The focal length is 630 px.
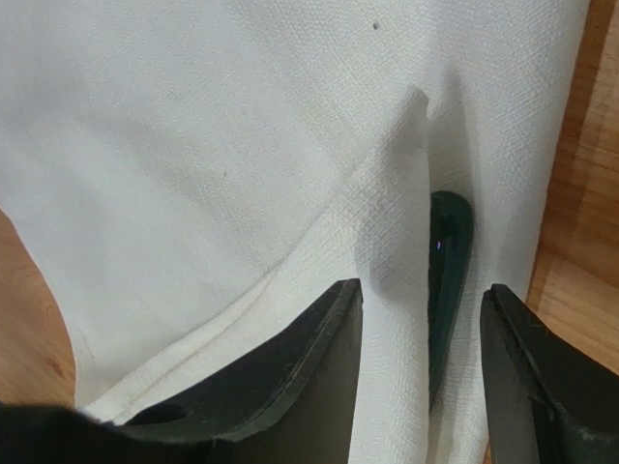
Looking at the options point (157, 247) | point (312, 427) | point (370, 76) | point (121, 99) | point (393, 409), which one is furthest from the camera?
point (157, 247)

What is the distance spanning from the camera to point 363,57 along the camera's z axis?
163 mm

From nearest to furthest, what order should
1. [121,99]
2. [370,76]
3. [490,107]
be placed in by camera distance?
1. [490,107]
2. [370,76]
3. [121,99]

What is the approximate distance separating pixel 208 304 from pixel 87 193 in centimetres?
7.9

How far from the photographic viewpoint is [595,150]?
0.425 ft

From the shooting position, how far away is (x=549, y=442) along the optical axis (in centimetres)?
6.4

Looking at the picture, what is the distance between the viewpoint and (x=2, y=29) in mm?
287

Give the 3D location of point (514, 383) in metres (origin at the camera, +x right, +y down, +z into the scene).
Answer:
(0.030, 0.022, 0.089)

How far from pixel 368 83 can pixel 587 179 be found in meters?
0.063

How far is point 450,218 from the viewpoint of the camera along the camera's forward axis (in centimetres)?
15.7

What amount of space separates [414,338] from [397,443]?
0.043m

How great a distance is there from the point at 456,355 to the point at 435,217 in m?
0.045

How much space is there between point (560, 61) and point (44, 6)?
20.9cm

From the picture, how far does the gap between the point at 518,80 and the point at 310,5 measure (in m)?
0.065

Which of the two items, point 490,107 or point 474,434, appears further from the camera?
point 474,434

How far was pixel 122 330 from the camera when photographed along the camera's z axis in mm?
332

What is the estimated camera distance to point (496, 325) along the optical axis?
0.367 feet

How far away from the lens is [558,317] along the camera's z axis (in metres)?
0.154

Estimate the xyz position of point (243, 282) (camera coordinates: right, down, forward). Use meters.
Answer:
(-0.024, 0.019, 0.245)

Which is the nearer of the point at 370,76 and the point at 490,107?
the point at 490,107

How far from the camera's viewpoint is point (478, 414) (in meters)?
0.184

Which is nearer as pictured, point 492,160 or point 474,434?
point 492,160

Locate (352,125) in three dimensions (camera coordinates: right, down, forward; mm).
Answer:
(13, -30, 175)
